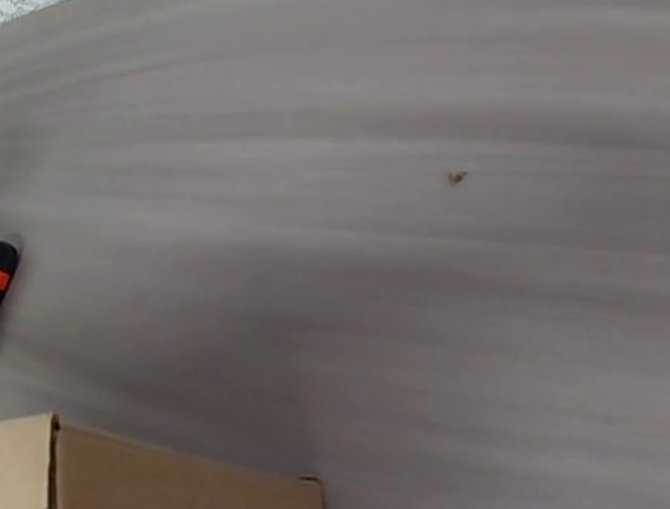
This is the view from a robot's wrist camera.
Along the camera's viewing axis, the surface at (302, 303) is 0.319 metres out.
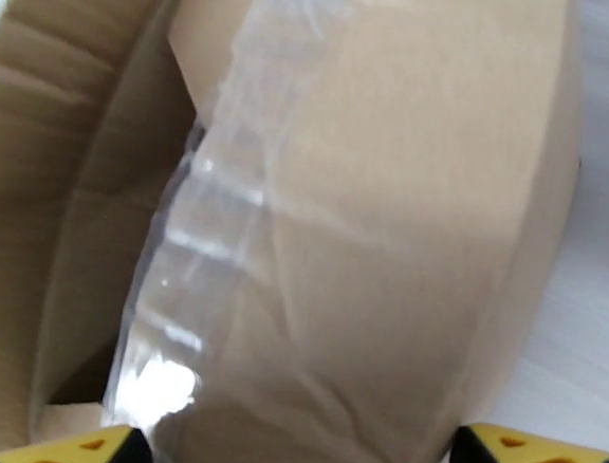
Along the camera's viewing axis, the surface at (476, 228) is 0.072 metres out.
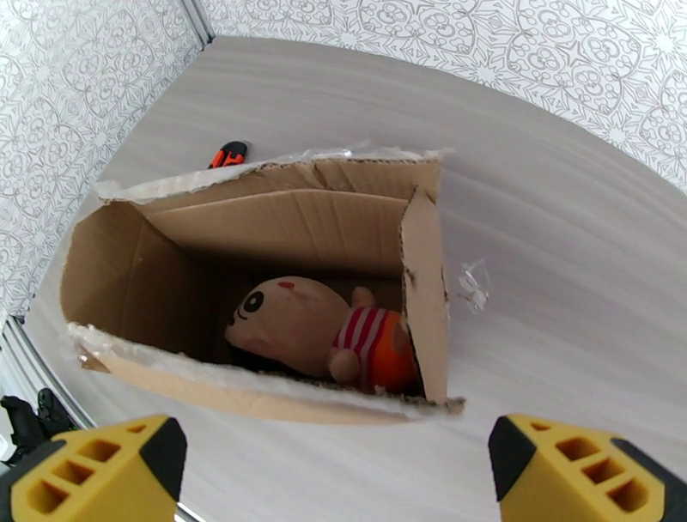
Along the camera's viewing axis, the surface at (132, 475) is 0.061 metres out.
